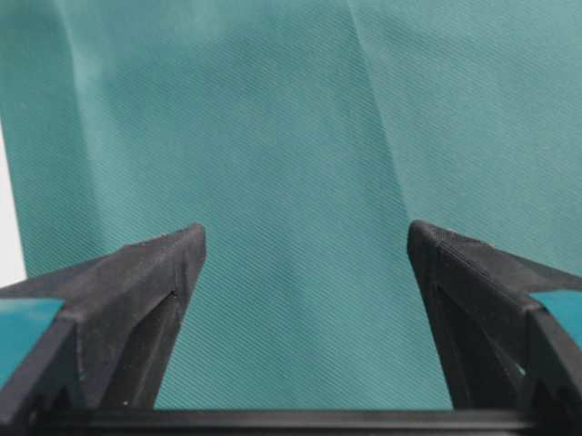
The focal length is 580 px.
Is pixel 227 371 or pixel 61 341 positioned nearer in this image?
pixel 61 341

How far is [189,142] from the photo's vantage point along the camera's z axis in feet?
0.772

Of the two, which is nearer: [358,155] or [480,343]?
[480,343]

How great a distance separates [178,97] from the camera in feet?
0.781

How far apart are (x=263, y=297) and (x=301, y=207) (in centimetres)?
3.8

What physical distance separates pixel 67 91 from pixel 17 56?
28mm

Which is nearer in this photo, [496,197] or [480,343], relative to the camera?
[480,343]

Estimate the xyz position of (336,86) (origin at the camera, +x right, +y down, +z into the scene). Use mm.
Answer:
(22, -51, 230)

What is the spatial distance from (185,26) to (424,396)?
17.5 centimetres

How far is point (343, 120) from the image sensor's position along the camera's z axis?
228 millimetres

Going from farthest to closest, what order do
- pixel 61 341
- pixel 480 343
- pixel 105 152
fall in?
pixel 105 152 > pixel 480 343 > pixel 61 341

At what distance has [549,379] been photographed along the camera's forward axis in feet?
0.286

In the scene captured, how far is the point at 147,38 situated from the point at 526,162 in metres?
0.160

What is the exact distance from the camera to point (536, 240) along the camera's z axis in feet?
0.702

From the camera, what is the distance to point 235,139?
233mm

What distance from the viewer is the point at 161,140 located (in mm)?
237

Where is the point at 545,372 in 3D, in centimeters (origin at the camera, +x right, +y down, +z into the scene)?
(4.0, 2.4, 8.8)

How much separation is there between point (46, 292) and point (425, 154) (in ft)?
0.516

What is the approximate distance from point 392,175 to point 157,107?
0.326 ft

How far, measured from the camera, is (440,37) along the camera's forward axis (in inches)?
8.92

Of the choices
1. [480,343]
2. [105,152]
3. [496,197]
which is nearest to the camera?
[480,343]

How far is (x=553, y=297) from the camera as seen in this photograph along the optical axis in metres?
0.100

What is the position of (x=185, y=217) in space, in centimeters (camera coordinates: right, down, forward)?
(-3.8, 0.1, 23.2)
